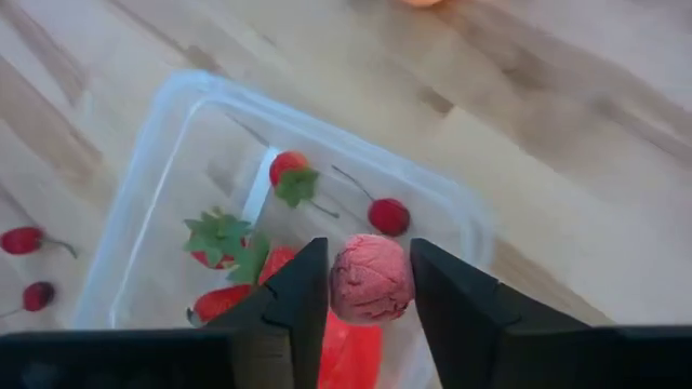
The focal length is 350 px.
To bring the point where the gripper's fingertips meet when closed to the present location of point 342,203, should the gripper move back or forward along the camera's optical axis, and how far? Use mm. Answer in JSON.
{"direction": "forward", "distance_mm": 106}

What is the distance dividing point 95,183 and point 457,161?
10.60 inches

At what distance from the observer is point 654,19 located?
17.3cm

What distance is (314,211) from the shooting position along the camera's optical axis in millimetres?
220

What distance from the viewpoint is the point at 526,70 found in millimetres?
189

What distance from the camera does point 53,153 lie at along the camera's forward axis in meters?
0.287

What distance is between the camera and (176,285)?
250mm

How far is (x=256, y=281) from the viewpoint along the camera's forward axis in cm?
20.3

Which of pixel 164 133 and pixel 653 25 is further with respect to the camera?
pixel 164 133

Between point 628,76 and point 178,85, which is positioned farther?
point 178,85

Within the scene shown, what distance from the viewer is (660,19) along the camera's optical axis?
6.78 inches

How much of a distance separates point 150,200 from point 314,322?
0.228m

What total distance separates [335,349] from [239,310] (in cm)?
11.8

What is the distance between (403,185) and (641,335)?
172 mm

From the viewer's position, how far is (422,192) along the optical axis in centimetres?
20.3

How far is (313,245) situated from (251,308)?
0.037 m

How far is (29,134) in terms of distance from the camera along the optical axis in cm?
29.5

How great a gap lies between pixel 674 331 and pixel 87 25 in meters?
0.372

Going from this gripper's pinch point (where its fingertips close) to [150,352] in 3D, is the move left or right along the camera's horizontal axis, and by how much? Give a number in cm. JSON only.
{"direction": "left", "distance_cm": 3.0}

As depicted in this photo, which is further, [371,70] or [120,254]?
[120,254]

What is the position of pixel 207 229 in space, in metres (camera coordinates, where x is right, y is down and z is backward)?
(-0.081, 0.021, -0.208)

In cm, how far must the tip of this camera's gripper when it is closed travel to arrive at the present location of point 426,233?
10.0

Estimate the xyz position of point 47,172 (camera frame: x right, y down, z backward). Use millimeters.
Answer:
(-247, -18, -289)

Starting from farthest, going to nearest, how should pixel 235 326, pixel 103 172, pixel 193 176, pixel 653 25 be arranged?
pixel 103 172 → pixel 193 176 → pixel 653 25 → pixel 235 326

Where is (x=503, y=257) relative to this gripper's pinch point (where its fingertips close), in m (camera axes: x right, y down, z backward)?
(0.076, 0.016, -0.082)

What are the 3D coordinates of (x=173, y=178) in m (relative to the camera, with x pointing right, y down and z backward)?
(-0.123, -0.011, -0.252)

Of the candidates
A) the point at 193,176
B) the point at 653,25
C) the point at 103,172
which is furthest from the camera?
the point at 103,172
